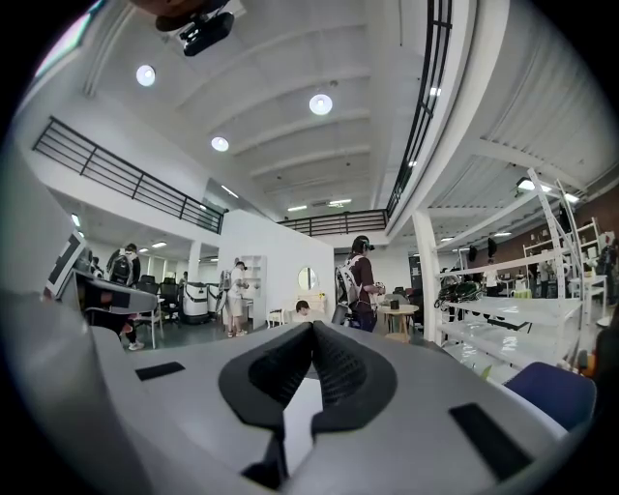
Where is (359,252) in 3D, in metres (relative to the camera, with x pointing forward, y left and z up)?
(1.870, -0.604, -0.054)

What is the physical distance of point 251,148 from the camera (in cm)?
494.2

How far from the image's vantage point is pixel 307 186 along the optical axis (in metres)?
7.40

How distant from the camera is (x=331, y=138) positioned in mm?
4740

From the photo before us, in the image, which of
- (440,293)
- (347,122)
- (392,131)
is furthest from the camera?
(347,122)

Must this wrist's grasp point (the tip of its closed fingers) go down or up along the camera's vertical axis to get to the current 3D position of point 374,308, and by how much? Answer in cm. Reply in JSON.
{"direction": "down", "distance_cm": 65.2}

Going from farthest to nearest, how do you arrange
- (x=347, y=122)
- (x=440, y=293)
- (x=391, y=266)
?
(x=391, y=266)
(x=347, y=122)
(x=440, y=293)

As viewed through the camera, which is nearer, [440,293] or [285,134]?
[440,293]

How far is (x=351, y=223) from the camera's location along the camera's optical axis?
5.52m

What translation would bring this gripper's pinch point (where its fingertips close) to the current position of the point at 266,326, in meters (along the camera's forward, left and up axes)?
(3.460, 1.242, -2.027)

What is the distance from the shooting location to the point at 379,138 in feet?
13.53

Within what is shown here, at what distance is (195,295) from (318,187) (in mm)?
7122

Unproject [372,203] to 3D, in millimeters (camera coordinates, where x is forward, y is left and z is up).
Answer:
(7628, -3310, 2510)

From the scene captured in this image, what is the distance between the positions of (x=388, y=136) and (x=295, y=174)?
4.36 meters

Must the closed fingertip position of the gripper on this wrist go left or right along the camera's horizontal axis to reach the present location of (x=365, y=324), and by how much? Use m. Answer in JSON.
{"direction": "right", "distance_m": 0.595}

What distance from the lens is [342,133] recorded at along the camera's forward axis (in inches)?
178.35

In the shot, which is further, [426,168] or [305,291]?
[305,291]

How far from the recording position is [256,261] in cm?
408.9

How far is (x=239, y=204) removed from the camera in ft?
24.05

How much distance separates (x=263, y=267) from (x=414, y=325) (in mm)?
4122

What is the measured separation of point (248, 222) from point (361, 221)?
411.1 cm

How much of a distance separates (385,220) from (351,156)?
3.09m

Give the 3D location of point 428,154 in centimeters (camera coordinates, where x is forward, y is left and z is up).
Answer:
(147.5, -157.2, 128.6)

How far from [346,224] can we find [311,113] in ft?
13.46

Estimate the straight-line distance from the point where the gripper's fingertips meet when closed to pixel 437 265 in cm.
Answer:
296.1

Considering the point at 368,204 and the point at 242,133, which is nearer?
the point at 242,133

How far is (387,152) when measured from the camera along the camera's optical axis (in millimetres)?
4107
